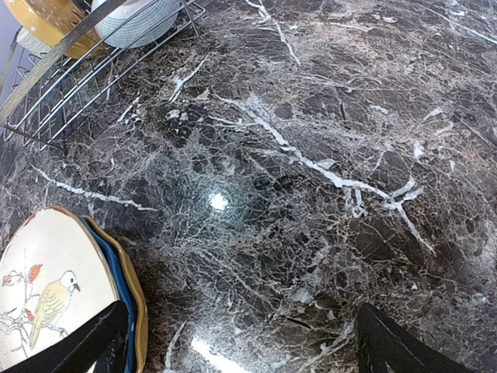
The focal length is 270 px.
Measured directly from the gripper's fingertips, is the blue plate near (125, 294) more than 6 inches away? Yes or no?
Answer: no
In the camera view, which way is the cream bird plate near (56, 277) from the white bowl near (154, 11): left or right?
Answer: left
Would the yellow plate near (132, 279) need to move right or left in this photo to end up aligned with the gripper?
Answer: right
vertically in the picture, does the white bowl near (154, 11) go down or up to reach the yellow plate near (132, 279)?
Answer: down
quick one: in the image, would the cream bird plate near (56, 277) go down or up to get to the white bowl near (154, 11)?
Answer: up
